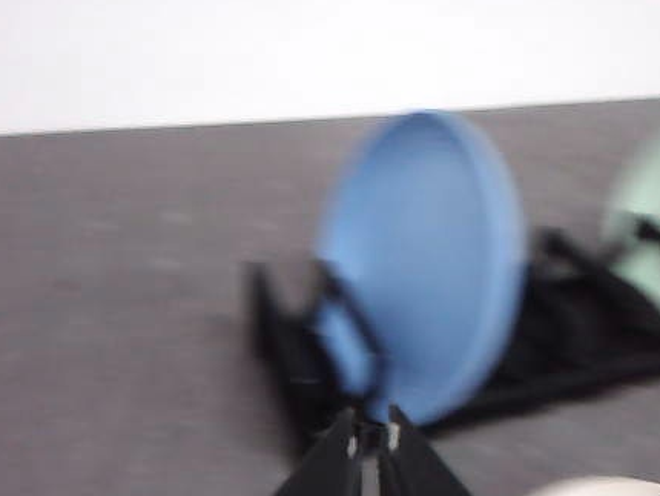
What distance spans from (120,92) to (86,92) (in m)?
0.034

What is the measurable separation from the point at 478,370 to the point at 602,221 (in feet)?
1.256

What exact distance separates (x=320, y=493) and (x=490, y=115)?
85.3 centimetres

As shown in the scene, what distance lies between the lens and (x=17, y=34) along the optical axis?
0.724 meters

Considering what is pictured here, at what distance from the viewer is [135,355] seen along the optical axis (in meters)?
0.511

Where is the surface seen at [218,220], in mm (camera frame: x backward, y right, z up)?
(-661, -104, 26)

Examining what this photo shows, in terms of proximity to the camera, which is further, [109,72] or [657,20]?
[657,20]

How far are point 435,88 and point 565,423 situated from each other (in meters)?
0.522

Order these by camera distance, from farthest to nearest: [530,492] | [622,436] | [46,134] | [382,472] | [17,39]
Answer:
[46,134] > [17,39] > [622,436] > [530,492] > [382,472]

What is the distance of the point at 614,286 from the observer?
1.560 feet

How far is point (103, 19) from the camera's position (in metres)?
0.735

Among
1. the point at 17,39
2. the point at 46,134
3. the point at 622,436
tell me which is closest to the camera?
the point at 622,436

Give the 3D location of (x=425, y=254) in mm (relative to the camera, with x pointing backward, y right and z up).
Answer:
(-460, 64, -4)

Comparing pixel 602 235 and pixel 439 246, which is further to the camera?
pixel 602 235

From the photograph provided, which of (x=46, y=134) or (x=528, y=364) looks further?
(x=46, y=134)

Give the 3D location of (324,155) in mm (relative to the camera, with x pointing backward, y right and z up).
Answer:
(-776, -6, 102)

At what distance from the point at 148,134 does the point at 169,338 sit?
34.1 cm

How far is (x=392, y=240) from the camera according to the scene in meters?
0.496

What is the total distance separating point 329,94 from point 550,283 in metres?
0.401

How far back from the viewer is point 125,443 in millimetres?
447

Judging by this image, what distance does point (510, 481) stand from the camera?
16.90 inches

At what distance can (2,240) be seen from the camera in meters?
0.621

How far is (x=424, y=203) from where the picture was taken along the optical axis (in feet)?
1.533
